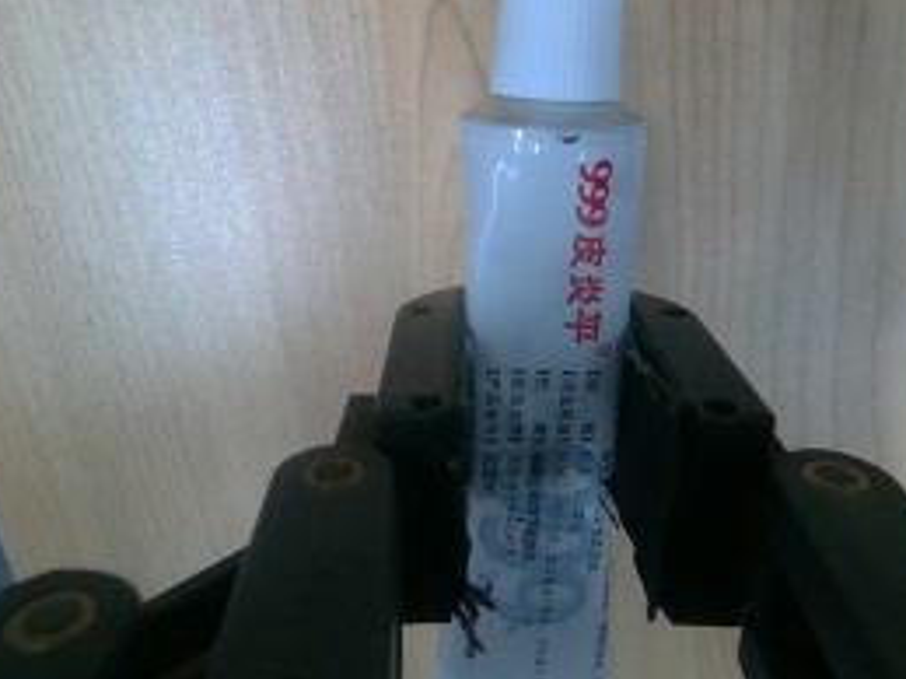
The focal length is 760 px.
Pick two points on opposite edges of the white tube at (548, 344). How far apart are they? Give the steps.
Real size: about 1.8 cm
Opposite edges: (470, 340), (620, 349)
Size in the image = sqrt((620 - 470)^2 + (349 - 340)^2) = 150 px
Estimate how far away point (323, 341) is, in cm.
17.4
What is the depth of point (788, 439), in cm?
18.7
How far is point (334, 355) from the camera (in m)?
0.175
